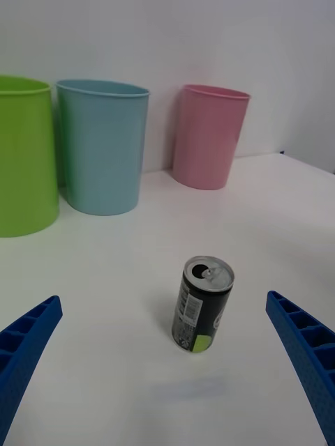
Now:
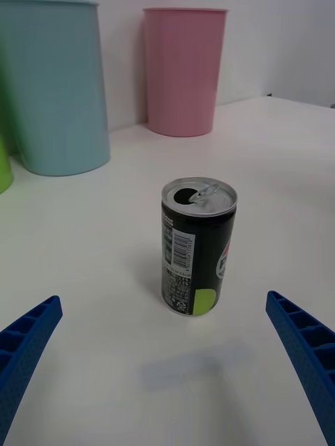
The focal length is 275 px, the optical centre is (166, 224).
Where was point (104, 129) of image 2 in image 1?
[138, 181]
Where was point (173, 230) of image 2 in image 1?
[188, 294]
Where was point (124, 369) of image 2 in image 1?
[141, 384]
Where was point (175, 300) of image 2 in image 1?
[181, 339]
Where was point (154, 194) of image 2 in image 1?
[172, 243]
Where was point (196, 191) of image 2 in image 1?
[207, 268]
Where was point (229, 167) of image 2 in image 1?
[236, 226]
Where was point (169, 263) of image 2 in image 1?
[182, 313]
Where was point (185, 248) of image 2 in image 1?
[195, 307]
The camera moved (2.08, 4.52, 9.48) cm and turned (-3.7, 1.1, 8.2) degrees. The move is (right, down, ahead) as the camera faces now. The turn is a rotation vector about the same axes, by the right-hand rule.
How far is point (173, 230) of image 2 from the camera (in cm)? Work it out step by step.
Same point in image 1: (188, 294)
Lens distortion: small
With the camera's turn undone = (188, 294) rotated by (3.7, -1.1, -8.2) degrees = (191, 272)
Disparity in y = 272 - 230 = 42 px
Pixels from centre = 272 - 224 = 48 px
Depth = (focal length × move down - pixels from centre × move ahead) / disparity = (275 × 4.52 - 48 × 9.48) / 42 = (1243 - 455.04) / 42 = 787.96 / 42 = 18.8 cm
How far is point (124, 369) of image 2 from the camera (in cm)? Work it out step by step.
Same point in image 1: (141, 384)
Lens distortion: small
With the camera's turn undone = (141, 384) rotated by (3.7, -1.1, -8.2) degrees = (158, 363)
Disparity in x = 158 - 124 = 34 px
Pixels from centre = 158 - 166 = -8 px
Depth = (focal length × move right - pixels from centre × move ahead) / disparity = (275 × 2.08 - (-8) × 9.48) / 34 = (572 - (-75.84)) / 34 = 647.84 / 34 = 19.1 cm
